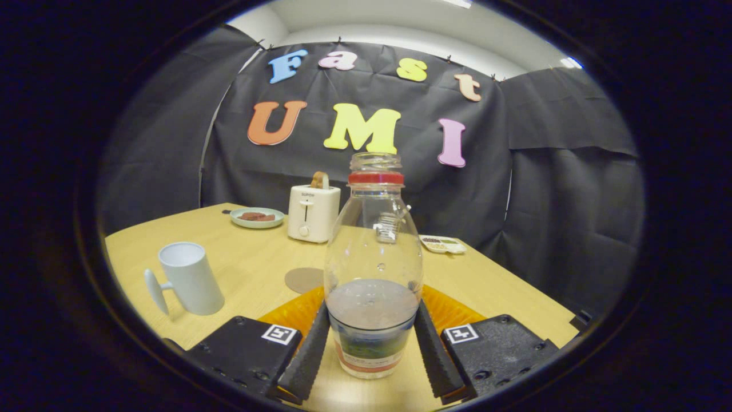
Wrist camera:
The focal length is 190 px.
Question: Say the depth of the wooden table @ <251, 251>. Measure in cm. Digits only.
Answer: 35.0

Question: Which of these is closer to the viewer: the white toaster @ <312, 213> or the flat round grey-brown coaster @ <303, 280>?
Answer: flat round grey-brown coaster

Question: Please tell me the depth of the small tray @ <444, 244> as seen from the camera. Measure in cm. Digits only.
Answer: 60.8

